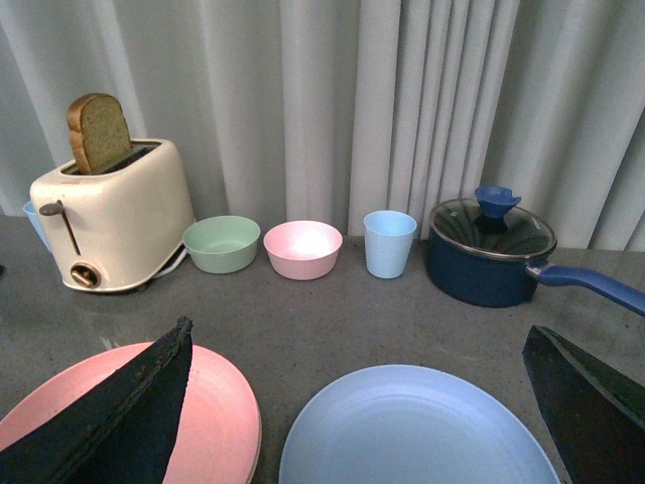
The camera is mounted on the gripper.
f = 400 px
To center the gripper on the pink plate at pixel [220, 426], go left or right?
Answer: Left
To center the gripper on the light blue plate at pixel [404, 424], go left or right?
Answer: Right
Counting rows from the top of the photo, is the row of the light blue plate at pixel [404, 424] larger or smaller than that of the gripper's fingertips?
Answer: Larger
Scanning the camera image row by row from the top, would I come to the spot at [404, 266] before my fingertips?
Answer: Yes
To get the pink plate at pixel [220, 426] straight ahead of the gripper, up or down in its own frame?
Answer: Down
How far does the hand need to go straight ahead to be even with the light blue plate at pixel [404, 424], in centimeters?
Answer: Roughly 17.2 cm
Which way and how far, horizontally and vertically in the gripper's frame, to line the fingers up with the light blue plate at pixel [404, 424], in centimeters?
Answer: 7.0 cm right; 27.0 cm down
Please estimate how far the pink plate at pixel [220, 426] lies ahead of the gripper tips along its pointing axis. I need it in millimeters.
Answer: Roughly 164 mm
